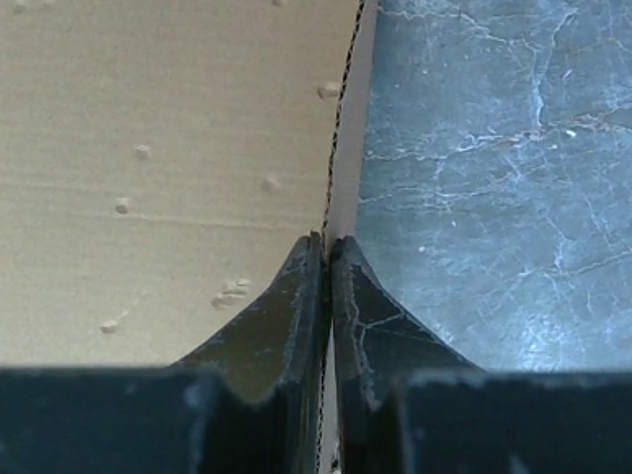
Depth reading at the point at 593,415? (Unit: millimetres) Just the number.
34

Depth-wise, which is further back, the point at 513,272 or the point at 84,453?
point at 513,272

I want to know how far the point at 74,51 is from the camera. (Unit: millimetres) Just the number.
171

What depth does the camera see the point at 441,58 at? (Unit: millimetres) Just the number.
192

Find the distance between the point at 459,183 and the camera. (Unit: millimetres) Just the number.
220

For this image, determine the depth of the point at 198,196. (Unit: millimetres) Just the number.
190

